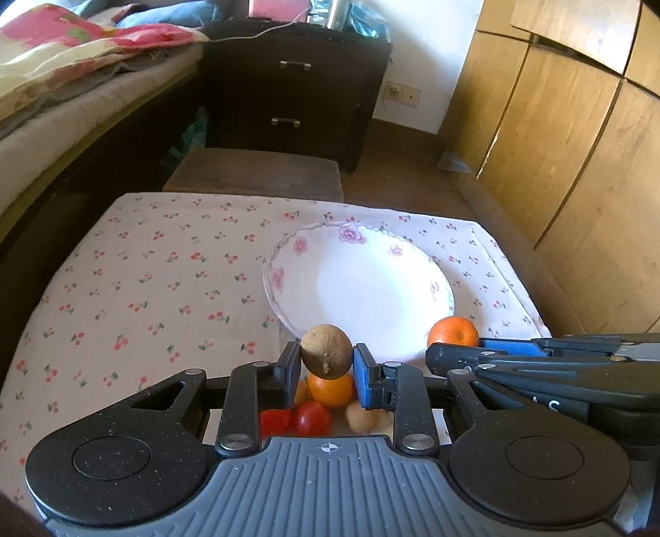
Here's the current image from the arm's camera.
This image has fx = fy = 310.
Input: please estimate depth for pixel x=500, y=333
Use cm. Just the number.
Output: 30.5
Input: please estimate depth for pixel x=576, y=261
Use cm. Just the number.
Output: 61.0
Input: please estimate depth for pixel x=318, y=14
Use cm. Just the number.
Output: 75.9
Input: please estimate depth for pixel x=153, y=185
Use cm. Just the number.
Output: 57.0
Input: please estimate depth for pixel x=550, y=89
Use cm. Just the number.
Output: 62.1
